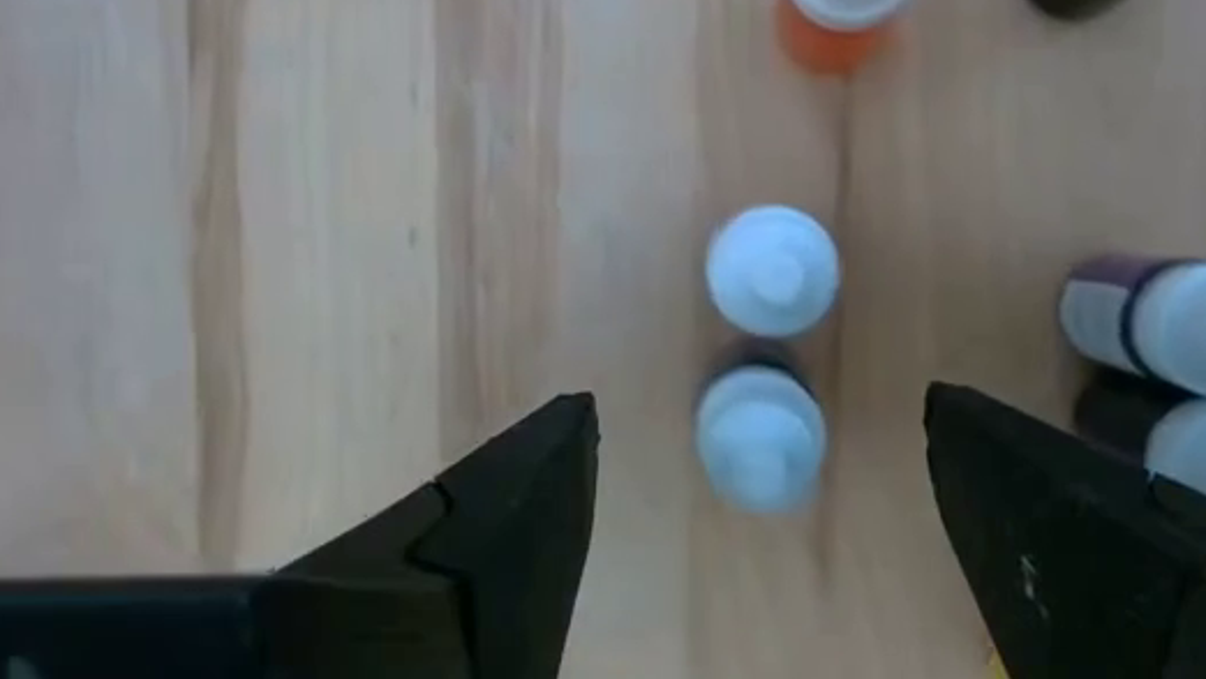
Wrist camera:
[request] Tell me the move, in the camera's own directions (left/right, up/down, forward/back), that brings the white cap at (770, 252) to where the small white-capped bottle at (761, 421) is. Measure in m. Round it. Positive means left and down and forward. Answer in JSON.
[reply] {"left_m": 0.00, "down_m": 0.02, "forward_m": 0.00}
[request] Does the small white-capped bottle come in wider than 0.04 metres? Answer in JSON.
[reply] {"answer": false}
